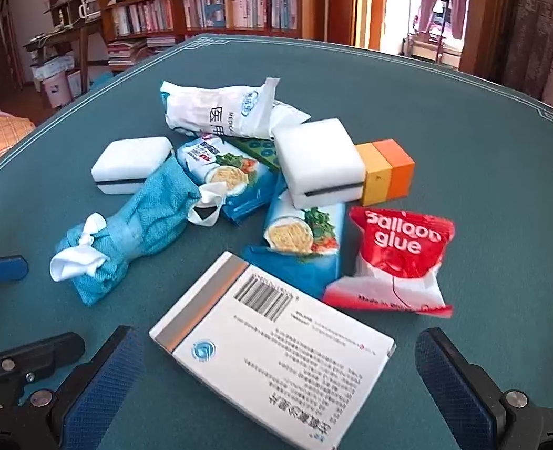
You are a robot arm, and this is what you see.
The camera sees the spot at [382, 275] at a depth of 0.15 m.
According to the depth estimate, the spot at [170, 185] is 0.18 m from the camera.
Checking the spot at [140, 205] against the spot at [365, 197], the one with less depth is the spot at [140, 205].
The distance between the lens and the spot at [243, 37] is 0.55 m.
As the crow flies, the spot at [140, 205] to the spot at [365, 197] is 0.15 m.
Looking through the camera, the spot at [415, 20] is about 2.38 m away.
